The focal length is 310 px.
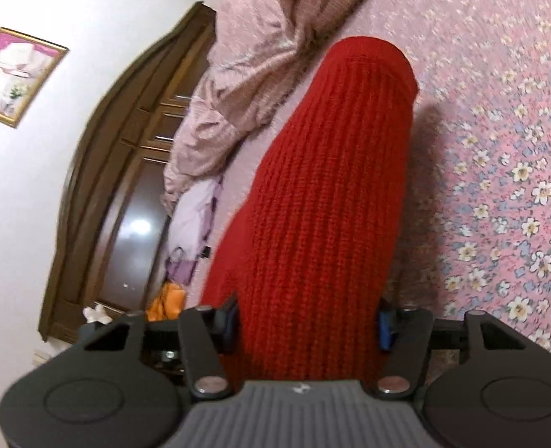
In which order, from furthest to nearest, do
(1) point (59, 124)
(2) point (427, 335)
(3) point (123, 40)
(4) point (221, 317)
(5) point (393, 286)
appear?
1. (3) point (123, 40)
2. (1) point (59, 124)
3. (5) point (393, 286)
4. (4) point (221, 317)
5. (2) point (427, 335)

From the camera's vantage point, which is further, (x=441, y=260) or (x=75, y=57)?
(x=75, y=57)

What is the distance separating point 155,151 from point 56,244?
63.3 cm

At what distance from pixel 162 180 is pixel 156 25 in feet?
3.770

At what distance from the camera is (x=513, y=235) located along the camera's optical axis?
0.382 feet

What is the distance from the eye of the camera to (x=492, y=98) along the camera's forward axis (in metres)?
0.147

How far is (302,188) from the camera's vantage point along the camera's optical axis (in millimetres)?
115

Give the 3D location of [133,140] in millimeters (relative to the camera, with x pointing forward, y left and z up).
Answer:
(1375, 700, 398)

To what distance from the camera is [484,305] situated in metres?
0.120

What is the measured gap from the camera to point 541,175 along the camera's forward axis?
0.108 metres

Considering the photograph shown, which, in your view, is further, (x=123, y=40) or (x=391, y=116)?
(x=123, y=40)

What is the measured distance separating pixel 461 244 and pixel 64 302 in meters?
1.433

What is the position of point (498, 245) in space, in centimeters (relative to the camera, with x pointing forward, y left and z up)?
(12.4, -10.8, -1.1)

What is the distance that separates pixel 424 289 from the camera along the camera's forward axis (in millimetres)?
159

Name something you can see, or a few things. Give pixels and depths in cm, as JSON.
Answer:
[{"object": "red garment", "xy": [331, 196], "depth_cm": 11.2}, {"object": "dark wooden headboard", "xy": [110, 170], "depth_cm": 129.6}]

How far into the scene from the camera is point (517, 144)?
12.5 centimetres

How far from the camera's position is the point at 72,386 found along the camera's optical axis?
0.162 ft

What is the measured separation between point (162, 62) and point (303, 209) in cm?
180.0
